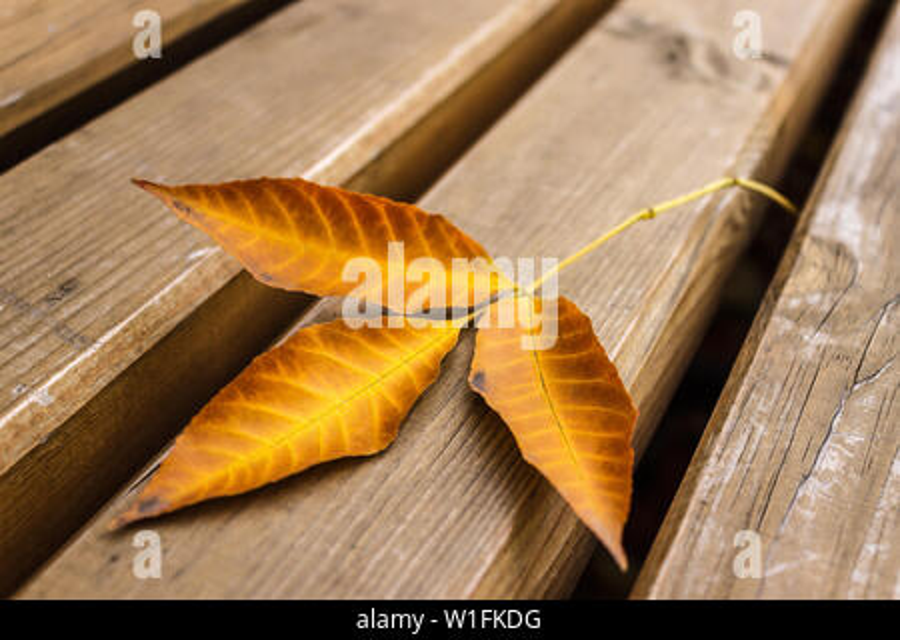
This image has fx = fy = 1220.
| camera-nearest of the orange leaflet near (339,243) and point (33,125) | the orange leaflet near (339,243) |
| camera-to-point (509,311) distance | 11.1 inches |
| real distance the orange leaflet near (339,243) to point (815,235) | 5.6 inches |
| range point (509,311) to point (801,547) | 3.2 inches |
